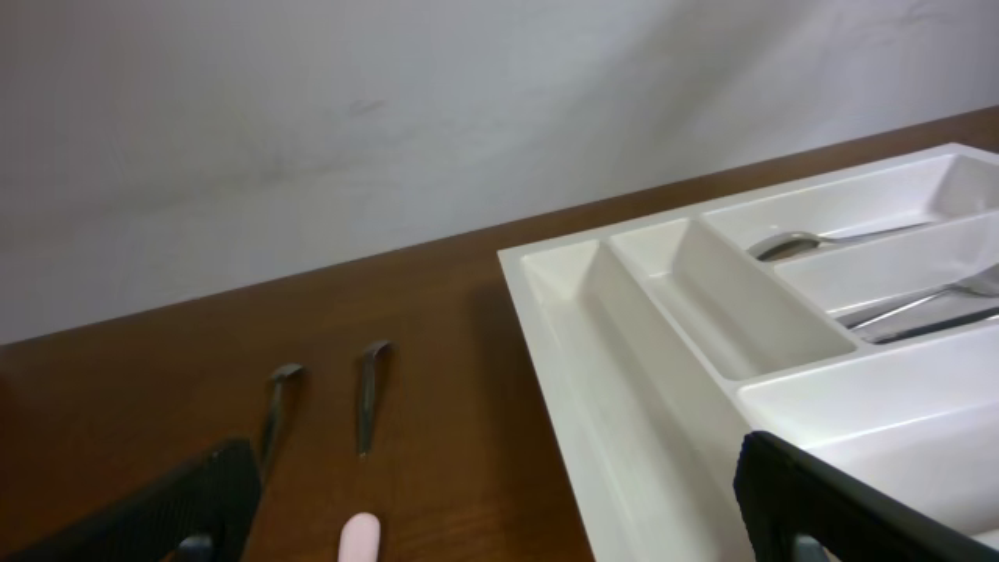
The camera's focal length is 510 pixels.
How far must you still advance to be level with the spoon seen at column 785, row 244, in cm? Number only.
35
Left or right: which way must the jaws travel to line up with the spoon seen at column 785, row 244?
right
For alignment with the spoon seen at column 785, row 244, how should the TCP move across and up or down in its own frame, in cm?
right: 26; down: 10
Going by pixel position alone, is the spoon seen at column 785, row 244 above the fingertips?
yes
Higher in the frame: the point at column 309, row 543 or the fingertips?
the fingertips
